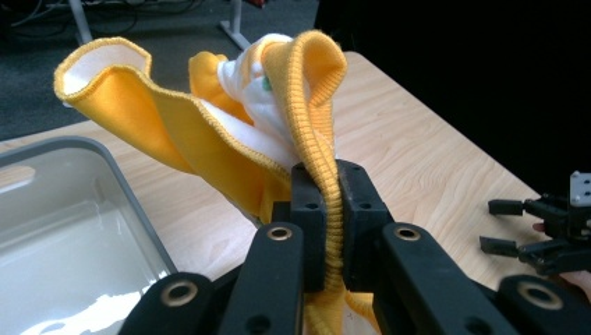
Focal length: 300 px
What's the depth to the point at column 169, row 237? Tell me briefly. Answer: Approximately 0.315 m.
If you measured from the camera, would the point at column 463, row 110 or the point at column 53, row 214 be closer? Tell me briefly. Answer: Pretty sure it's the point at column 53, row 214.
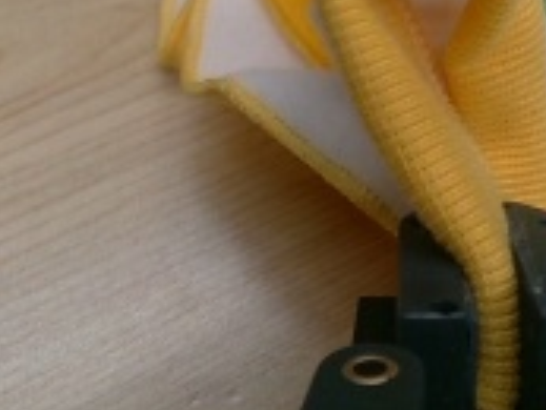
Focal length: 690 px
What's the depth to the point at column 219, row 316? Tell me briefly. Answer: Approximately 0.139 m.
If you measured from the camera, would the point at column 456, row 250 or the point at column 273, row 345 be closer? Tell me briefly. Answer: Pretty sure it's the point at column 456, row 250.
